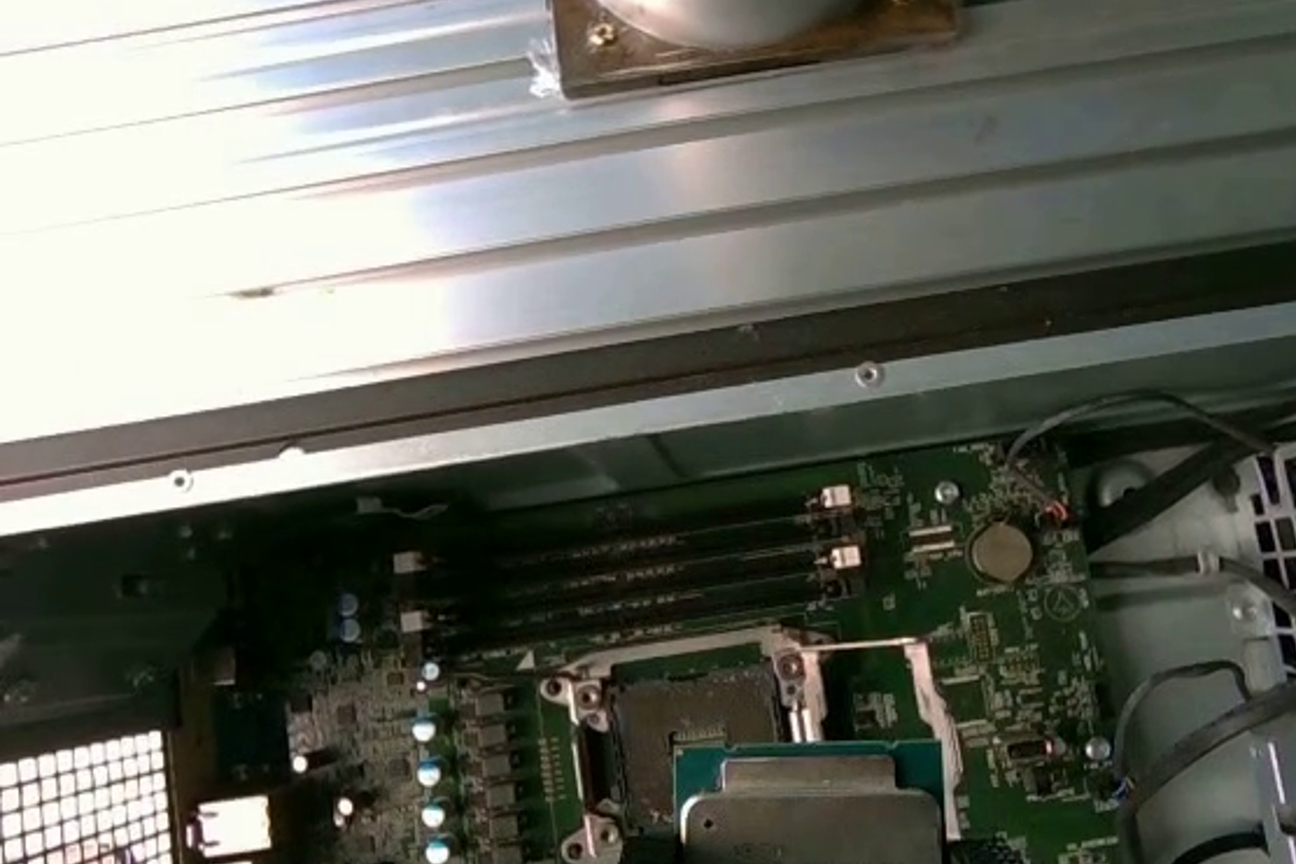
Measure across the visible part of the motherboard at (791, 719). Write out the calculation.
Physical size ≈ 27.8 cm
Edge pixels: (292, 764), (1102, 691)
Size in the image = √((1102 - 292)² + (764 - 691)²) = 813 px
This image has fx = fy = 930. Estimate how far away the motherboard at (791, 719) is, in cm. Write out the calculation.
Depth = focal length · physical size / size in the image = 930 · 27.8 / 813 = 31.8 cm
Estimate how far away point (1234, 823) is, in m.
0.317
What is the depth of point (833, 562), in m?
0.314
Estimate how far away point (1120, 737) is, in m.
0.293
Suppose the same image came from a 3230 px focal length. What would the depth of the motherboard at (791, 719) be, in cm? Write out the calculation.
Depth = focal length · physical size / size in the image = 3230 · 27.8 / 813 = 110.4 cm
